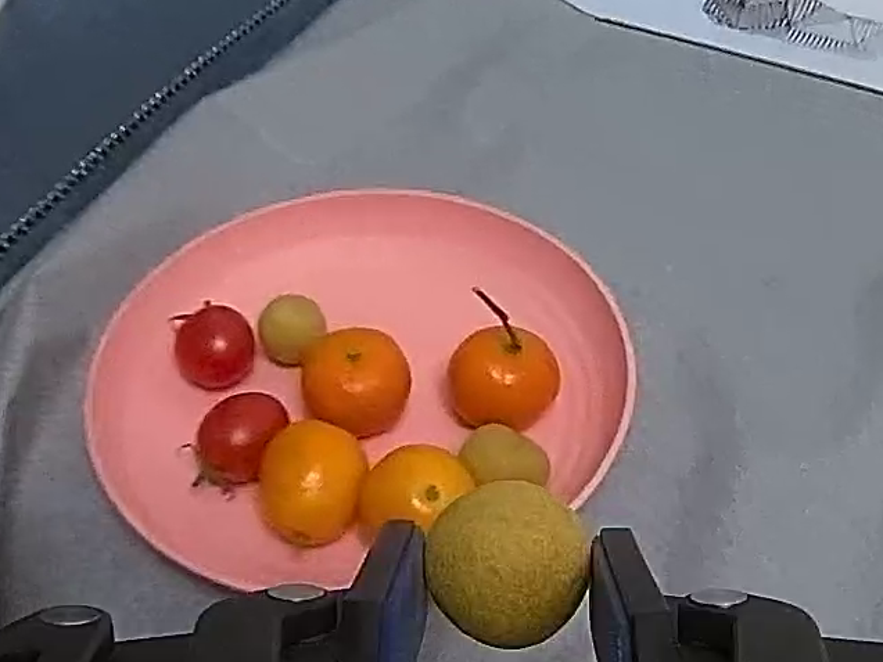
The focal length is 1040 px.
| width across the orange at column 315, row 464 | 3.4 centimetres |
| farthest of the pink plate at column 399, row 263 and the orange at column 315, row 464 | The pink plate |
